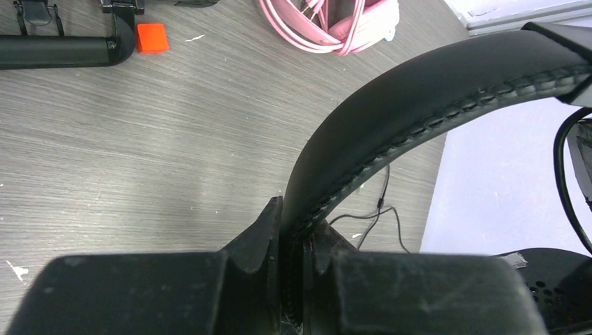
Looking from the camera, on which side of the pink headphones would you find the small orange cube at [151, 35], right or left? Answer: Left
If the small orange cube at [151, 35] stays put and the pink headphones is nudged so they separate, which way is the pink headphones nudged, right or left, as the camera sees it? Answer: Right
